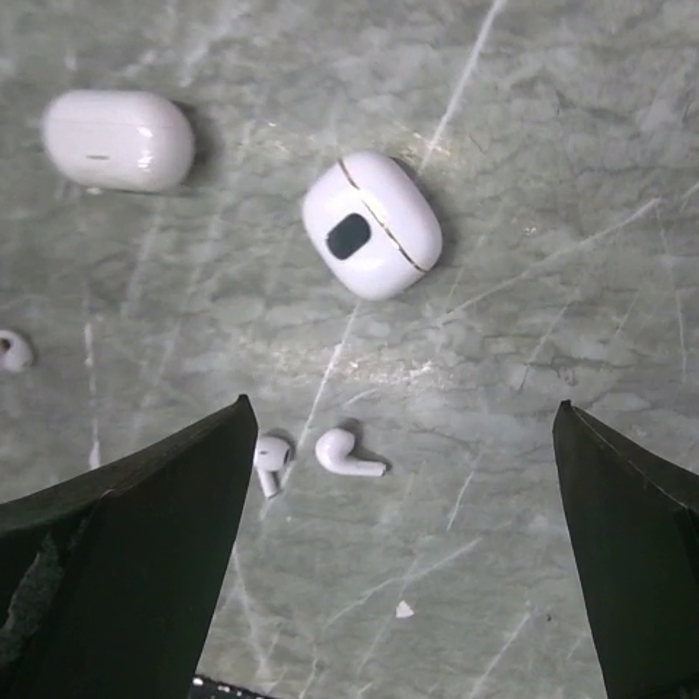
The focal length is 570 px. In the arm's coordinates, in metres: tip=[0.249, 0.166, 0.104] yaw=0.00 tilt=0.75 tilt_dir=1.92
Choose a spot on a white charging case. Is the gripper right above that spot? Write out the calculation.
White charging case: at (372, 224)
Where the gripper would land: (477, 354)
Error right in the image ≈ -0.034 m
Error up in the image ≈ 0.051 m
Image right, in the arm's axes = (cos(yaw), sin(yaw)) = (cos(0.00), sin(0.00)) = (1.000, 0.000)
Image up, in the arm's axes = (-sin(yaw), cos(yaw)) = (0.000, 1.000)
Move = error right × image right + error up × image up = -0.034 × (1.000, 0.000) + 0.051 × (0.000, 1.000) = (-0.034, 0.051) m
New position = tip + move = (0.249, 0.166) + (-0.034, 0.051) = (0.215, 0.217) m
Distance to move = √((-0.034)² + 0.051²) = 0.061 m
Lined up (within 0.02 m)? 0.061 ≥ 0.02, so no
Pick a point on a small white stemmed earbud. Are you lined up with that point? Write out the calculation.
Small white stemmed earbud: at (335, 444)
Where the gripper would land: (477, 354)
Error right in the image ≈ -0.058 m
Error up in the image ≈ -0.041 m
Image right, in the arm's axes = (cos(yaw), sin(yaw)) = (cos(0.00), sin(0.00)) = (1.000, 0.000)
Image up, in the arm's axes = (-sin(yaw), cos(yaw)) = (0.000, 1.000)
Move = error right × image right + error up × image up = -0.058 × (1.000, 0.000) + (-0.041) × (0.000, 1.000) = (-0.058, -0.041) m
New position = tip + move = (0.249, 0.166) + (-0.058, -0.041) = (0.191, 0.125) m
Distance to move = √((-0.058)² + (-0.041)²) = 0.071 m
Lined up (within 0.02 m)? 0.071 ≥ 0.02, so no
